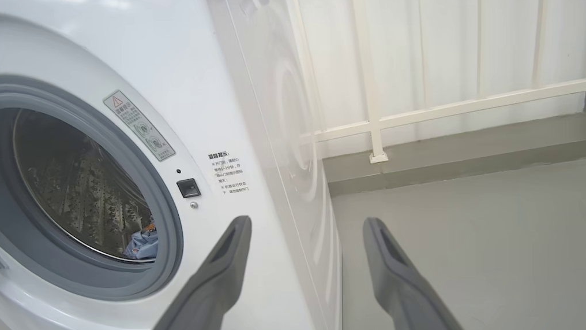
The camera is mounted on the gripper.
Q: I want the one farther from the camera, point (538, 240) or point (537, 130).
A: point (537, 130)
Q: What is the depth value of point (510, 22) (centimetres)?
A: 89.5 cm
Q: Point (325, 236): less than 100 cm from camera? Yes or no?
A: yes
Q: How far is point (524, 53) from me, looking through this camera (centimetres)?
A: 92.5 cm
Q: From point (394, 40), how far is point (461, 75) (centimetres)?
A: 26.9 cm
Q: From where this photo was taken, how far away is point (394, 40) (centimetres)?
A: 96.5 cm
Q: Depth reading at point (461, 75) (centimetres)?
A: 98.1 cm
